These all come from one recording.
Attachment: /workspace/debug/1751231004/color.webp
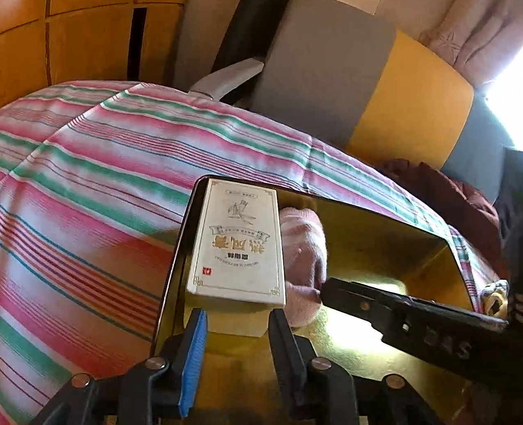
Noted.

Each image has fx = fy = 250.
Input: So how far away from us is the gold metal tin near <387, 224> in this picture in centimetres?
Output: 20.5 centimetres.
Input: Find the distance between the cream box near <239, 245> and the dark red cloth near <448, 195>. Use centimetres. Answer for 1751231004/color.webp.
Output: 59.8 centimetres.
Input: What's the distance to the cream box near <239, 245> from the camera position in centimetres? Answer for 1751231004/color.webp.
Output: 13.6 centimetres.
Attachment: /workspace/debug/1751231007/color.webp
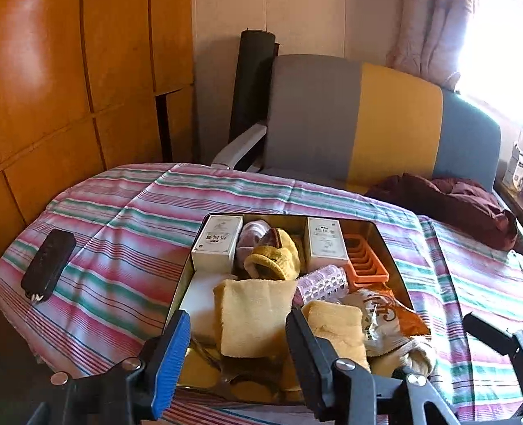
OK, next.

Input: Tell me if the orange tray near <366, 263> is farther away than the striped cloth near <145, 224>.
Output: Nope.
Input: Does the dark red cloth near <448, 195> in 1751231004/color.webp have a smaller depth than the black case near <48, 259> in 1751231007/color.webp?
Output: Nope.
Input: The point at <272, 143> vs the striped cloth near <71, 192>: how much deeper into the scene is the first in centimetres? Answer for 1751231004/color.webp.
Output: 15.1 centimetres.
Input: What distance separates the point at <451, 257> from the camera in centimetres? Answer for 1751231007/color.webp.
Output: 42.9 centimetres.
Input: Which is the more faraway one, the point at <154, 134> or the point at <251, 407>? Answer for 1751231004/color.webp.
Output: The point at <154, 134>.
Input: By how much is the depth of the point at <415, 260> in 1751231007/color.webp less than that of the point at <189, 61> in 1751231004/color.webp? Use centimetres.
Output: 57.4 centimetres.
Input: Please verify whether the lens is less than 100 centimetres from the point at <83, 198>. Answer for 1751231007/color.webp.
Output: Yep.
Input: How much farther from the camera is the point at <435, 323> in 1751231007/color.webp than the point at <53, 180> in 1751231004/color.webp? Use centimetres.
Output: 10.3 centimetres.
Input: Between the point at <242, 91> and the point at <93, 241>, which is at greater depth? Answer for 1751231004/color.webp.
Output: The point at <242, 91>.
